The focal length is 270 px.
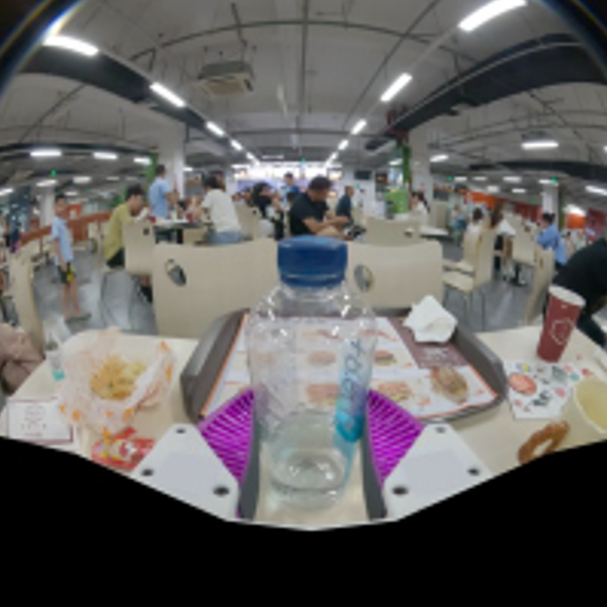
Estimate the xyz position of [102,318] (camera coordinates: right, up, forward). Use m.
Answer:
(-2.070, -0.191, 2.141)

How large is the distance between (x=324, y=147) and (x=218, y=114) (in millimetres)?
3119

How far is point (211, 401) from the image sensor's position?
299 mm

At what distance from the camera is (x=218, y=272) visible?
64.0 centimetres

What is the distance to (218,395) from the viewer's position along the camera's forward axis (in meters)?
0.310

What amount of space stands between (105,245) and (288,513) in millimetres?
2664

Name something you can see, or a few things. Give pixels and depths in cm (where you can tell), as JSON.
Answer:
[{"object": "red cup", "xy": [559, 321]}, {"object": "pale table", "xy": [178, 401], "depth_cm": 29.0}, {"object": "distant people", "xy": [312, 208], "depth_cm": 240.1}, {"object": "water bottle", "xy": [309, 361]}]

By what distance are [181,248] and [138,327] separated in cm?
188.4

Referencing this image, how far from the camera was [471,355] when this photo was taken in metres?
0.348

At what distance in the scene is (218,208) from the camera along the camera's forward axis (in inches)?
95.55

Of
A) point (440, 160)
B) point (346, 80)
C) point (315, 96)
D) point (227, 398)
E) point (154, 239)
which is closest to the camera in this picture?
point (227, 398)

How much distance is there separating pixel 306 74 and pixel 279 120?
2.426 metres

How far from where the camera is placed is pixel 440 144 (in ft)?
18.577

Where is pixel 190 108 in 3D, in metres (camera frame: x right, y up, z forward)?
(-2.160, 3.577, 3.599)

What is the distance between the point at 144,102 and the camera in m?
2.957

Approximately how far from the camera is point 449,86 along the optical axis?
266.1 cm

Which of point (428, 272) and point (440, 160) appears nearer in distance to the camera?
point (428, 272)

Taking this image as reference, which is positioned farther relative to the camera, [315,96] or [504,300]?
[315,96]
